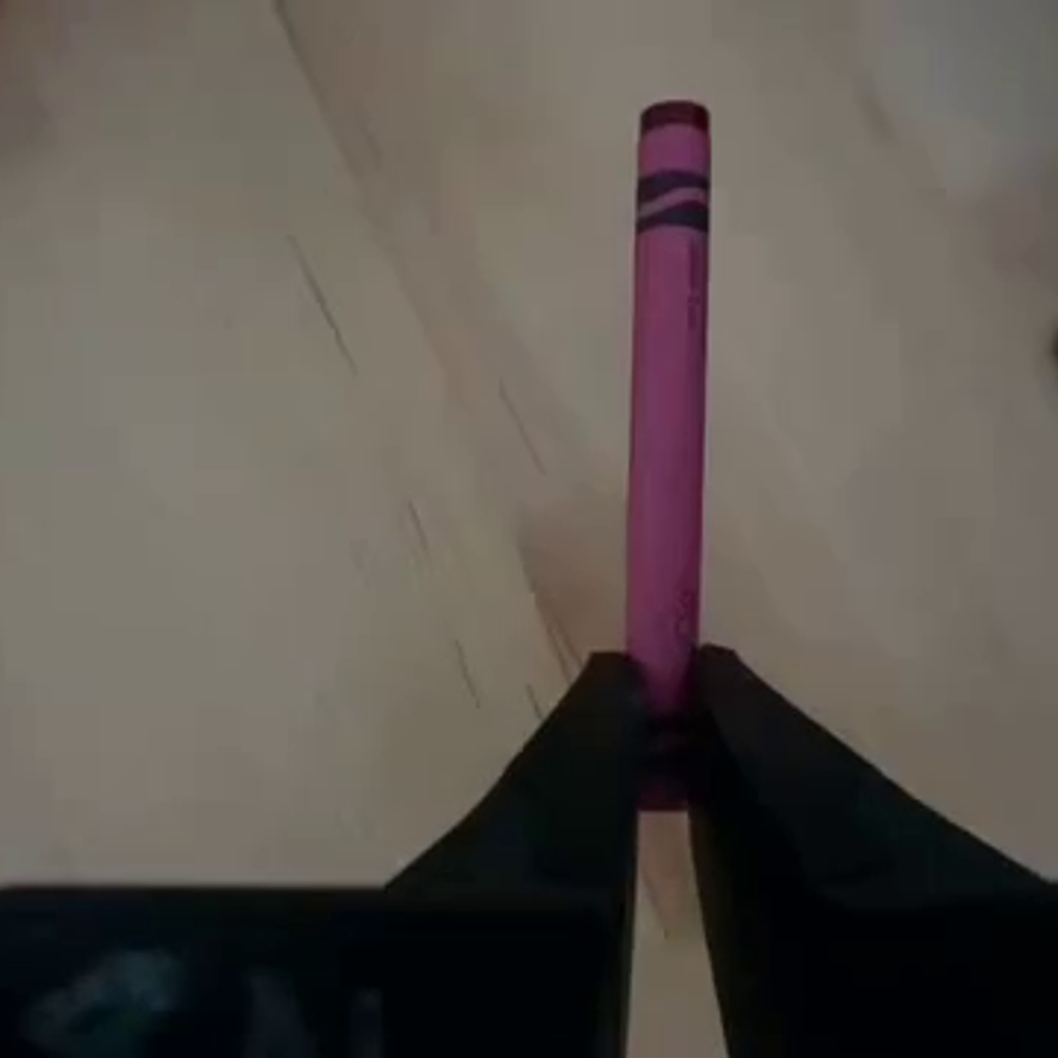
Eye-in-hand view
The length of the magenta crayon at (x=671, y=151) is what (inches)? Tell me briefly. Approximately 2.7 in.
